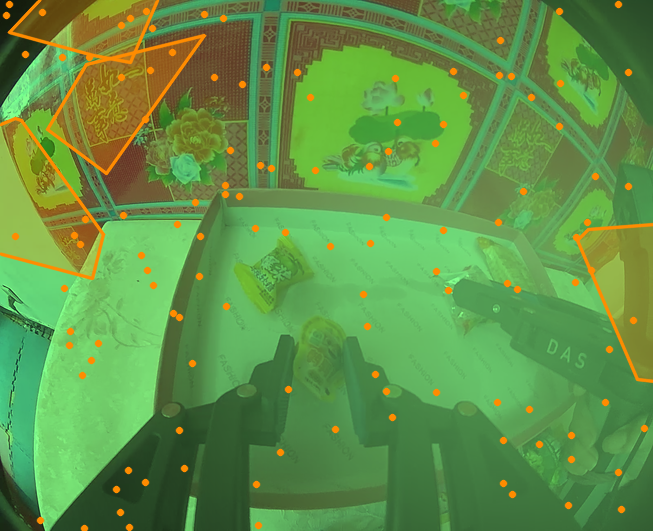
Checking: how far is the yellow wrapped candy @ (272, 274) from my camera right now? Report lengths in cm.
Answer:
13 cm
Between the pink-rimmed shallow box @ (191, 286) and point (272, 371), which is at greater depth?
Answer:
The pink-rimmed shallow box @ (191, 286)
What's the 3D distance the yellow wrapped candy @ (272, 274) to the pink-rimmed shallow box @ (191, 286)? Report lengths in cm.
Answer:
5 cm
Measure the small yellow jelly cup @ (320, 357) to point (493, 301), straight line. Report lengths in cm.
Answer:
10 cm
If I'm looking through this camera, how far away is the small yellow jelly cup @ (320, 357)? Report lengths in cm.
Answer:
10 cm
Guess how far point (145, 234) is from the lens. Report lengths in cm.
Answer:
16 cm
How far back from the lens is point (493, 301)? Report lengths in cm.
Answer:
12 cm
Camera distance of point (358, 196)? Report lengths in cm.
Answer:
17 cm
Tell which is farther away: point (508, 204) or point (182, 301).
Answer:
Point (508, 204)
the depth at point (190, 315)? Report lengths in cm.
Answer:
12 cm
